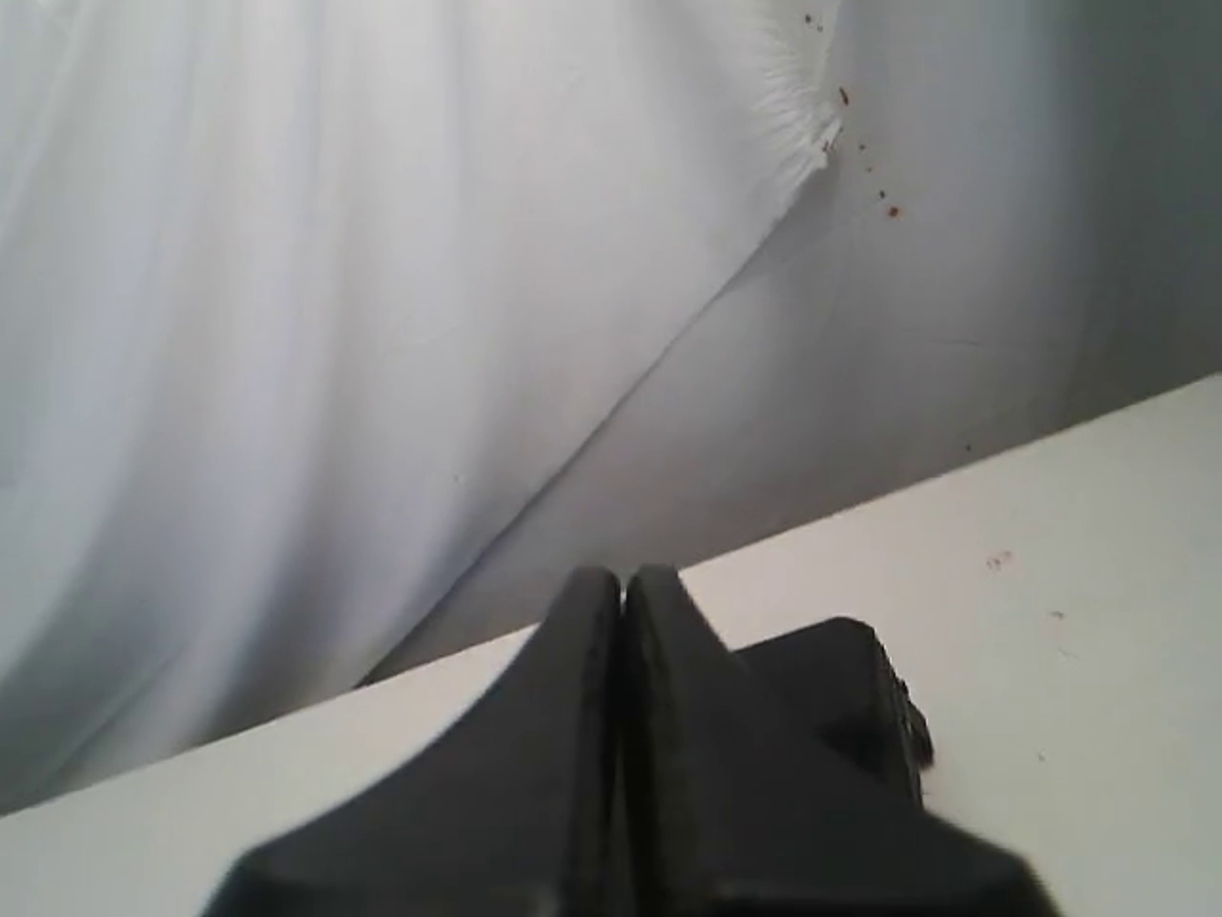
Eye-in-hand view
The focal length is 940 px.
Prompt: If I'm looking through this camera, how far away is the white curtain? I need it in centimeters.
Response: 102.9 centimeters

